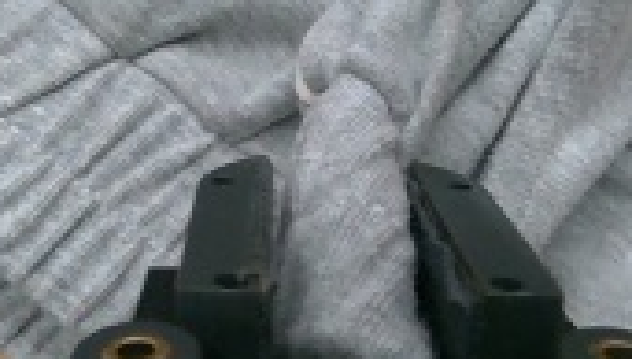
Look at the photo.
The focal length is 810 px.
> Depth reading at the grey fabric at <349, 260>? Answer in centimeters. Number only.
9.1
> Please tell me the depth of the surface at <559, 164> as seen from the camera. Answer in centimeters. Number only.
12.8
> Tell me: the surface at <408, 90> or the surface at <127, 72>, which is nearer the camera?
surface at <408, 90>
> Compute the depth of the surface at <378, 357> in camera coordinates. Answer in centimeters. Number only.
8.2
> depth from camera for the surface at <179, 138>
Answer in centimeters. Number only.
13.9
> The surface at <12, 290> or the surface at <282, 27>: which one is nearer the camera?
surface at <12, 290>
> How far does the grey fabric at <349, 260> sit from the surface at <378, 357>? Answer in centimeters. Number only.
1.3
